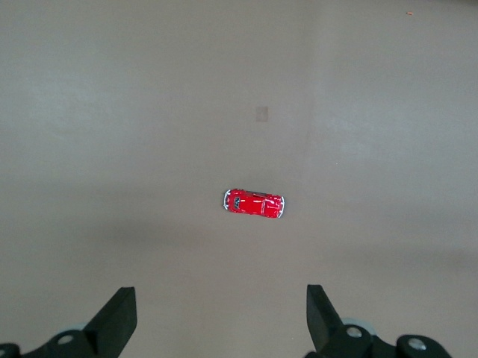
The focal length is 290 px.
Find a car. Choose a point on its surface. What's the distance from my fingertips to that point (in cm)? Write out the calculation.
Where the fingertips would meet: at (223, 291), depth: about 16.4 cm
Car: at (240, 201), depth: about 55.4 cm
Ahead = object depth - fingertip depth = 55.4 - 16.4 = 39.0 cm
Right of the fingertips: about 0.8 cm
Down from the fingertips: about -2.5 cm
Distance = sqrt(ahead^2 + right^2 + down^2) = sqrt(39.0^2 + 0.8^2 + (-2.5)^2) = 39.1 cm
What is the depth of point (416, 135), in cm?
56.5
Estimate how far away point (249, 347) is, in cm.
61.9
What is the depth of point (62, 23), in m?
0.53
